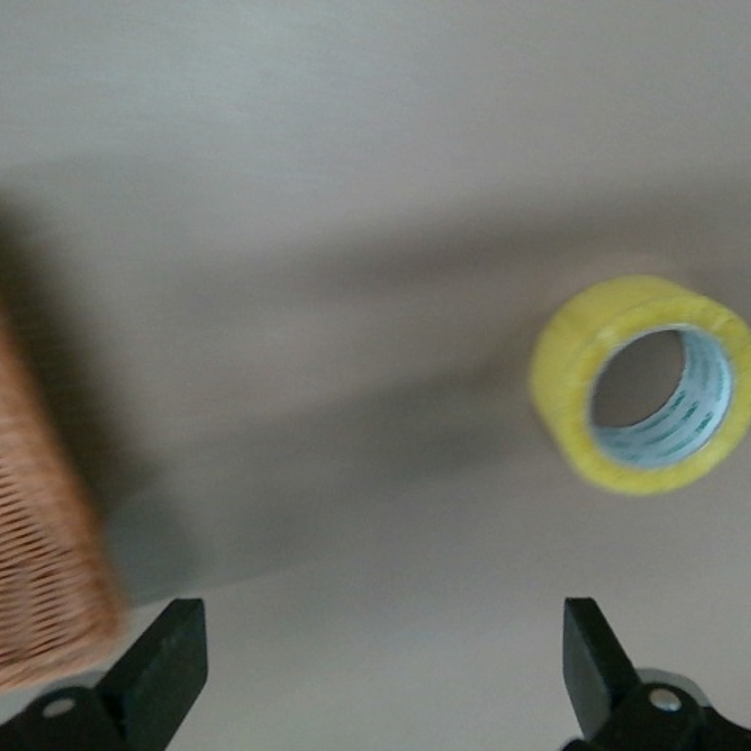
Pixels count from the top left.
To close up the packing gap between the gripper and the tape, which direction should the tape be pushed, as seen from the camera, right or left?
Left.

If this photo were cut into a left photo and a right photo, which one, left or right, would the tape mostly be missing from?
Left.

